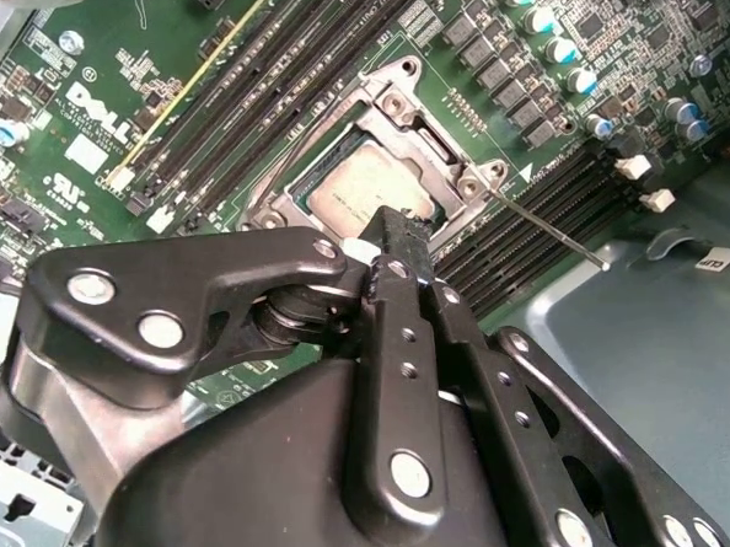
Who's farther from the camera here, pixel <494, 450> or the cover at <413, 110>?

cover at <413, 110>

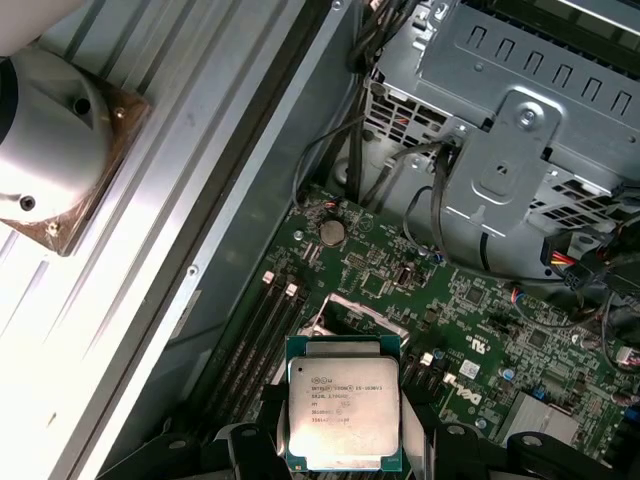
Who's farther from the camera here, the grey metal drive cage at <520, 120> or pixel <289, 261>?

pixel <289, 261>

